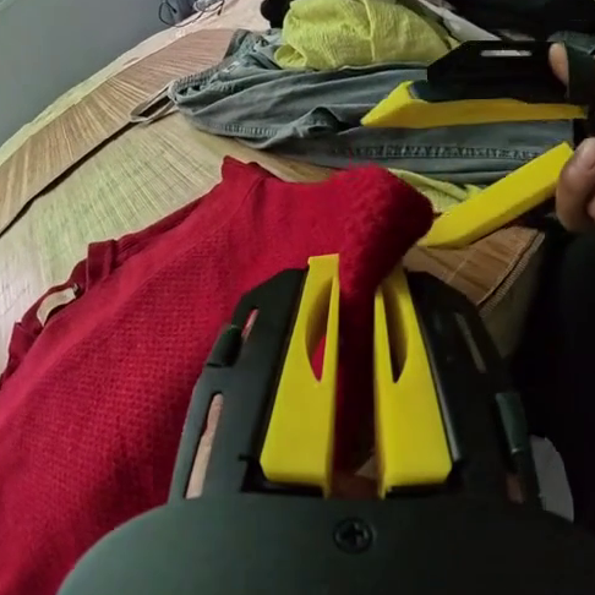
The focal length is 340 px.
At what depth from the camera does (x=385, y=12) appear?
361mm

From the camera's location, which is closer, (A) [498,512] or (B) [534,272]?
(A) [498,512]

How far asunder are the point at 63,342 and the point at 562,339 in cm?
53.9

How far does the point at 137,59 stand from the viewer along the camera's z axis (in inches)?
46.02

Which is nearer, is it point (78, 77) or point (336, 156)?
point (336, 156)

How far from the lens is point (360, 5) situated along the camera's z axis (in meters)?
0.373

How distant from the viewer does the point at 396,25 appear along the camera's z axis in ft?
1.174

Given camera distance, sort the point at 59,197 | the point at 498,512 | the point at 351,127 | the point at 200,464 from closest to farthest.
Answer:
the point at 498,512
the point at 200,464
the point at 351,127
the point at 59,197

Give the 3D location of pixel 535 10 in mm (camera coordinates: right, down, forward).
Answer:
(279, -350, 256)

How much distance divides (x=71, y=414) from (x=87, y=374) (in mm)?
44

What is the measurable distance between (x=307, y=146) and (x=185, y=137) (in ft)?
1.054

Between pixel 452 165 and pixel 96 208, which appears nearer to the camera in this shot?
pixel 452 165

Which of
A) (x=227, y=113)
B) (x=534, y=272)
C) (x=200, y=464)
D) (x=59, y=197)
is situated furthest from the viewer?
(x=59, y=197)

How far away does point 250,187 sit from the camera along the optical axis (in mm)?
393

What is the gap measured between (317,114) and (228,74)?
8.57 inches

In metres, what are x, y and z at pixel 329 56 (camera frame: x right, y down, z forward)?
(0.035, -0.330, 0.402)

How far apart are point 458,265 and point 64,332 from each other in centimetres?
46.1

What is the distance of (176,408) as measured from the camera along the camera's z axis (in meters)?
0.277

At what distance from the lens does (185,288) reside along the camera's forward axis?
350mm

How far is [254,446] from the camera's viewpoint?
7.0 centimetres

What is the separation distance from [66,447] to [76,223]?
1.461 ft

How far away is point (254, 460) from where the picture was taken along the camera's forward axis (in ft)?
0.224

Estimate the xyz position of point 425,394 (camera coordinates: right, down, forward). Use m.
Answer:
(0.029, 0.023, 0.074)
